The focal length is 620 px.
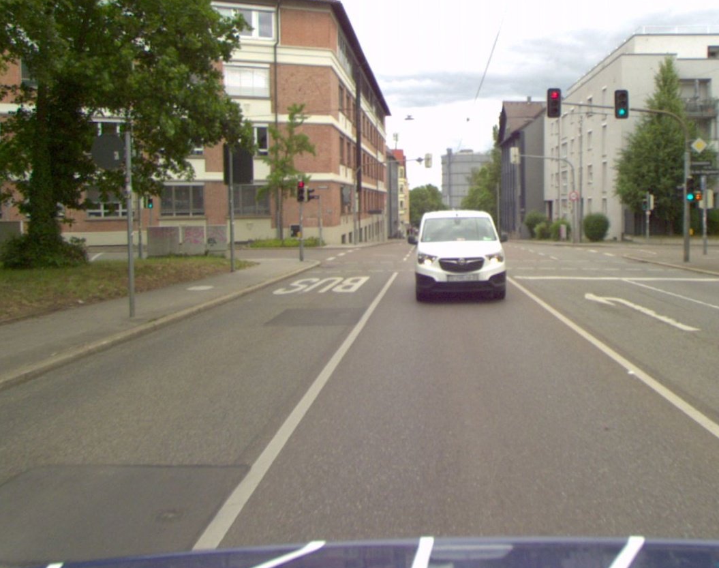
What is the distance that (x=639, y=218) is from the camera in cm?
3860

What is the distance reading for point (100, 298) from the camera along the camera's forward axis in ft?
43.2

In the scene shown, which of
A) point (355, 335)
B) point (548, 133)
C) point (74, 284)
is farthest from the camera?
point (548, 133)

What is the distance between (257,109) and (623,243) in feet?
80.1

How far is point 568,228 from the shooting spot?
48.8m

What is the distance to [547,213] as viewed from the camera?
63.3 meters

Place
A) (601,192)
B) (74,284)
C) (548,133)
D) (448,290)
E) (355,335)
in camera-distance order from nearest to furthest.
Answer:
(355,335) → (448,290) → (74,284) → (601,192) → (548,133)

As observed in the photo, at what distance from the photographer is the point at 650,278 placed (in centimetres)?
1752

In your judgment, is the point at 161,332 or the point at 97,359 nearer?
the point at 97,359

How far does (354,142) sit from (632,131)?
2179cm

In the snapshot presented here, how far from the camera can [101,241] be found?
37738 mm

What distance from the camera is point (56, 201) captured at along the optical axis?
17132 millimetres

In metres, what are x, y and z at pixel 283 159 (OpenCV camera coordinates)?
(-4.07, -7.11, 35.25)

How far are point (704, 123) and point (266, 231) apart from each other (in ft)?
104

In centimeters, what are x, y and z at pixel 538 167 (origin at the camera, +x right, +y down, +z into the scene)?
(2095, -1356, 6903)

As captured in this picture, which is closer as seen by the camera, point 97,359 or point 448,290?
point 97,359

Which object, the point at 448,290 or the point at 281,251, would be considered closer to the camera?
the point at 448,290

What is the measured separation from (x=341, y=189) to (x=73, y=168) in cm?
2661

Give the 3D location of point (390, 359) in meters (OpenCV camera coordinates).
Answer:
(0.45, 0.91, 7.82)

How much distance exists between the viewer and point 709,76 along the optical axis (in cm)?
3985

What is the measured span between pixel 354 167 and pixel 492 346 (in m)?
43.2

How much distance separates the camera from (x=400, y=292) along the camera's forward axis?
582 inches

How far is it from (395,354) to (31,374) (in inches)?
162
